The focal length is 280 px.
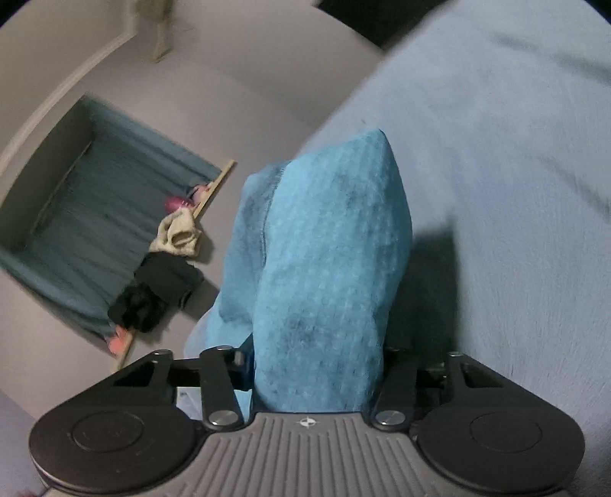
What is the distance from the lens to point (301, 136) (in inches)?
85.11

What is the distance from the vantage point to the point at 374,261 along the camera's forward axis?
0.09 m

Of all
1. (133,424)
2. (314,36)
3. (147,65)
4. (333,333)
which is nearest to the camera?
(133,424)

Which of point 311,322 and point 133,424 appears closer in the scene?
point 133,424

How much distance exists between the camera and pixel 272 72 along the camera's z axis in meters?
1.73

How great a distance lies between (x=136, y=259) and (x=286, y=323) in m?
1.98

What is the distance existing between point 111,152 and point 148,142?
0.34 meters

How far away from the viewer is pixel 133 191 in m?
1.76

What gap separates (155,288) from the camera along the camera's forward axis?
149.4 cm

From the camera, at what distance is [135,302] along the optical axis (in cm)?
150.7

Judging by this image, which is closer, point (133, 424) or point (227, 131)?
point (133, 424)

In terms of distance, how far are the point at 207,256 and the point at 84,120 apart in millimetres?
1575

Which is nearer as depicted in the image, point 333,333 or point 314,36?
point 333,333

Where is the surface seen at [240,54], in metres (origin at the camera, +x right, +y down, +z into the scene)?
(-0.454, -1.545, 1.653)

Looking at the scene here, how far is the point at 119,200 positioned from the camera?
1.71 m

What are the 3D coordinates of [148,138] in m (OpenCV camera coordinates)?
(-1.112, -0.891, 1.696)

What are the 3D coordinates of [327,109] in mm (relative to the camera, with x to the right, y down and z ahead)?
(195, -1118, 1860)

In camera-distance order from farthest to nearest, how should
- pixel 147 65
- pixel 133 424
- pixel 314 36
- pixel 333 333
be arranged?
1. pixel 147 65
2. pixel 314 36
3. pixel 333 333
4. pixel 133 424

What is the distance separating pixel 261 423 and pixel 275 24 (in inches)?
79.94

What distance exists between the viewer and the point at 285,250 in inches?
3.94

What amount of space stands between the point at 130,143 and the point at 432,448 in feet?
7.54

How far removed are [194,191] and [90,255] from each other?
2.976 feet

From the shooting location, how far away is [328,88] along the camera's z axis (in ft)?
5.54
